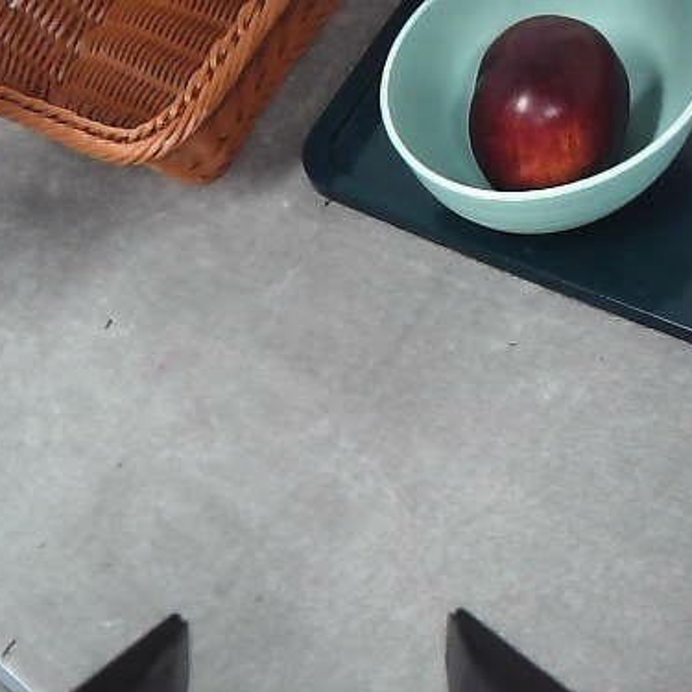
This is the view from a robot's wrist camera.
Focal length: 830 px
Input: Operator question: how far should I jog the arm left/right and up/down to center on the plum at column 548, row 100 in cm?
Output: 8.3 centimetres right, then 7.7 centimetres up
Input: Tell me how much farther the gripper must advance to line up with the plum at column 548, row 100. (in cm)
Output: 21.6 centimetres
